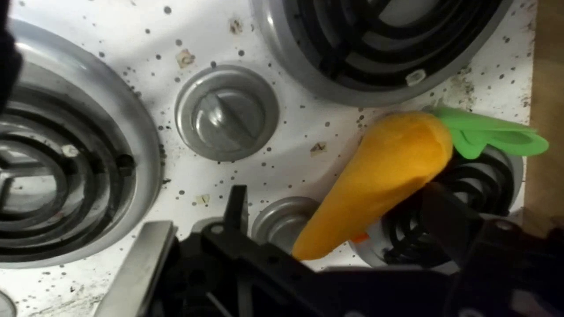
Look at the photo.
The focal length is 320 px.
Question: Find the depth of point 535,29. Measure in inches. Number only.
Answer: 7.9

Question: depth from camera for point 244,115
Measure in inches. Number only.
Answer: 7.2

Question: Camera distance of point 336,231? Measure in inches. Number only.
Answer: 7.1

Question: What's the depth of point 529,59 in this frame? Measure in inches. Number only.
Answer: 8.3

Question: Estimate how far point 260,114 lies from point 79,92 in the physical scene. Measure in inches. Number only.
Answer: 3.5

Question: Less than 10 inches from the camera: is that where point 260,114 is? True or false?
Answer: True

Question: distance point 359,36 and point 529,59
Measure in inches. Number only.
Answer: 5.0

